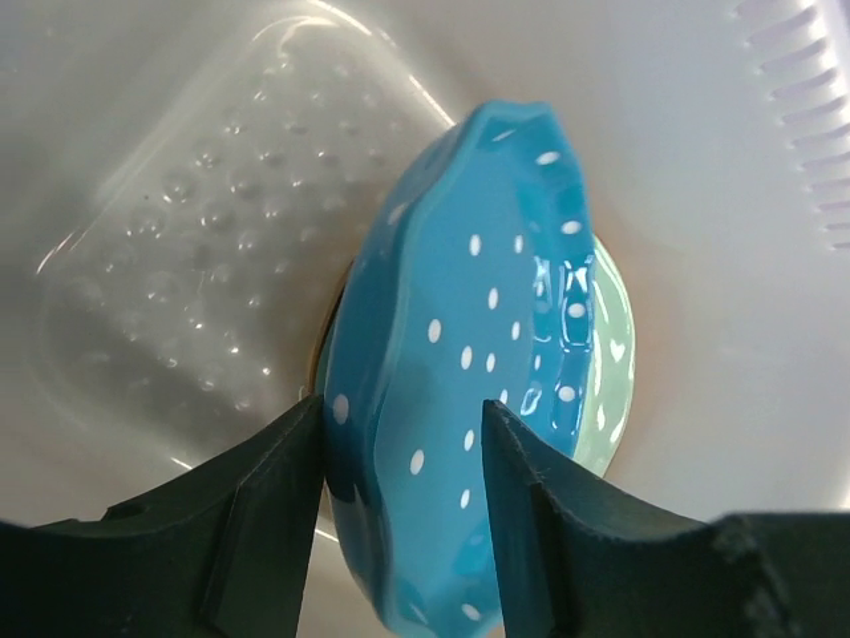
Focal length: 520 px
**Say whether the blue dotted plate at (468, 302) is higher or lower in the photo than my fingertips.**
Higher.

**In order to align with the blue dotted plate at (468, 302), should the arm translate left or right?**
Right.

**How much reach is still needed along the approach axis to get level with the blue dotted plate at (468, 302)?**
4.3 centimetres.

